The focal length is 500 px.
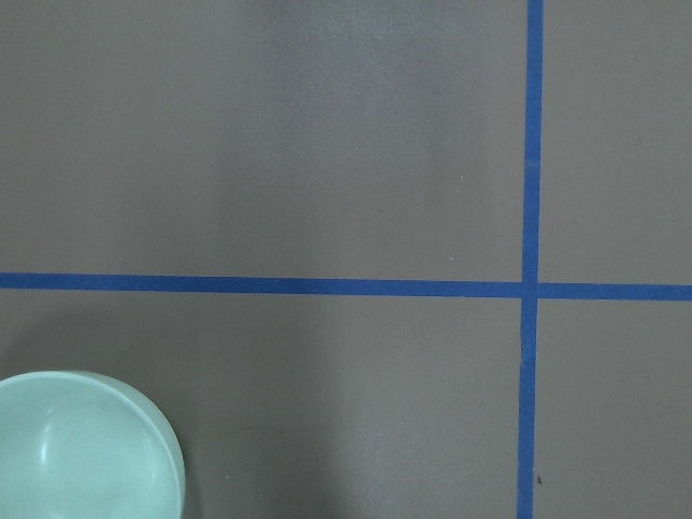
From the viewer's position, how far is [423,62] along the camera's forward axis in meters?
0.314

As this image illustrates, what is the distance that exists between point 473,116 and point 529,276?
0.107m

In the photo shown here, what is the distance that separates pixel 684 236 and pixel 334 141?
0.750ft

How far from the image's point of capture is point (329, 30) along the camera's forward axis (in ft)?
1.032

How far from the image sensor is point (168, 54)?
0.315m

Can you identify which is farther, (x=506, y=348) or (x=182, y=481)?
(x=506, y=348)

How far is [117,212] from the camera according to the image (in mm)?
316

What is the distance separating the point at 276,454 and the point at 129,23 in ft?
0.948

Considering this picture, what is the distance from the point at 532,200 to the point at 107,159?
27.0cm

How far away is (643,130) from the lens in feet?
1.027

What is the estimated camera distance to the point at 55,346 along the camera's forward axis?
0.316m

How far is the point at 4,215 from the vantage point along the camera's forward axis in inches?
12.44

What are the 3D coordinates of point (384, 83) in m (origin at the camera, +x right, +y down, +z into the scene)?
(0.024, -0.110, 0.314)

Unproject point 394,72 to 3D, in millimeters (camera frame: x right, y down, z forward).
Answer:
(30, -116, 314)

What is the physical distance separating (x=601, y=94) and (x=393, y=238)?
159mm

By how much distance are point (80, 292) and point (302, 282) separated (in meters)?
0.141

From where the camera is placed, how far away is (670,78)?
31.3 centimetres

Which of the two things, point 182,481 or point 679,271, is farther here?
point 679,271

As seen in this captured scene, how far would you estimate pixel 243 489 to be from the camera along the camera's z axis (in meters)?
0.315

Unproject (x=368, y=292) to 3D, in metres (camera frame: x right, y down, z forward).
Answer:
(0.014, 0.022, 0.314)

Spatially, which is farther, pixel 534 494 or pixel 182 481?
pixel 534 494
